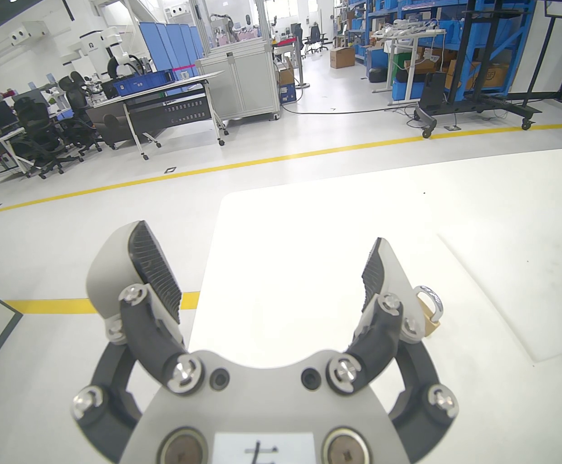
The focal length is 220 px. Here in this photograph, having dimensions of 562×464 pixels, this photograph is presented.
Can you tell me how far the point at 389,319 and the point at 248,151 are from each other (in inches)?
97.65

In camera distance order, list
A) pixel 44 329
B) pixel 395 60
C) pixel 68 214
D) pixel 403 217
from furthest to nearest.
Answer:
pixel 395 60, pixel 68 214, pixel 44 329, pixel 403 217

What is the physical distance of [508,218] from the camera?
1.126 ft

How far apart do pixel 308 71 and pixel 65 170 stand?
5.134 metres

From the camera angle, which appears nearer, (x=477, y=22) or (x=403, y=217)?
(x=403, y=217)

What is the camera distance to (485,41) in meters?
1.814

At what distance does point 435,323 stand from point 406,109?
10.036ft

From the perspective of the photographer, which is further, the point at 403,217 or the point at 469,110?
the point at 469,110

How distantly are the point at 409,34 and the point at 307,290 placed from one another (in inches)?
128.59

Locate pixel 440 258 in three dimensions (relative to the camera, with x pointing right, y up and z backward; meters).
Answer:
(0.229, -0.038, -0.314)

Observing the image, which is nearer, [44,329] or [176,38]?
[44,329]

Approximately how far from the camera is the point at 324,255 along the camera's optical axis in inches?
13.61

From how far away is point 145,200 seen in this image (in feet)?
6.326

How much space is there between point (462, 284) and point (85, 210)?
9.084ft

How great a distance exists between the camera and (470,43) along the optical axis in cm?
184.3

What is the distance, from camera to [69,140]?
10.396ft

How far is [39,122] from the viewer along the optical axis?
102.83 inches

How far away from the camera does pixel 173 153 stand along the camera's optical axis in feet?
8.598

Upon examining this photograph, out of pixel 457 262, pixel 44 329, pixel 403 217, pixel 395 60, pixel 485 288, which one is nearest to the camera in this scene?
pixel 485 288

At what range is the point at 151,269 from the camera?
0.310 ft

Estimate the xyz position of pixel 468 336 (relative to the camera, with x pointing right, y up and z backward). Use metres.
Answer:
(0.214, -0.119, -0.243)

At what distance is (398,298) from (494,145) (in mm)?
2526

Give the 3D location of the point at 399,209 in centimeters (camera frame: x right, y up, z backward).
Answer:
(21.1, 3.9, -39.1)
